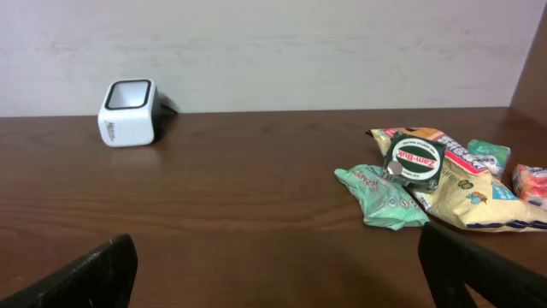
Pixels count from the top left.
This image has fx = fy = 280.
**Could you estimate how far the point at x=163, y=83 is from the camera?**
around 0.582 m

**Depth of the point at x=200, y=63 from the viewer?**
around 0.563 m

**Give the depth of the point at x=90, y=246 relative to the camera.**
around 0.306 m

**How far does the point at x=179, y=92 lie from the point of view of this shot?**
around 0.594 m

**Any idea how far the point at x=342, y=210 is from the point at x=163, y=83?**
around 0.449 m

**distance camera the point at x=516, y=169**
around 0.382 m

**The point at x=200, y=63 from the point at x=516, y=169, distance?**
around 0.557 m

